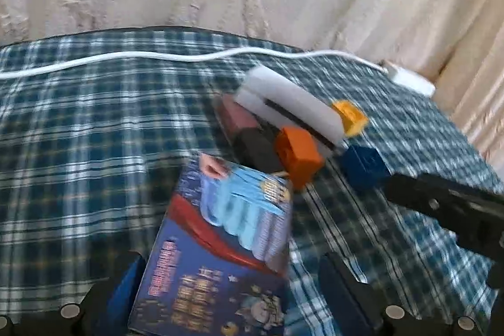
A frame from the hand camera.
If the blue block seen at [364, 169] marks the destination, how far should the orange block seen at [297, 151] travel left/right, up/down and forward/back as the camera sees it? Right: 5.9cm, down: 0.9cm and forward: 2.3cm.
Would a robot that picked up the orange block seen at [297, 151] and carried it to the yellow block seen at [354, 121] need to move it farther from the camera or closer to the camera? Farther.
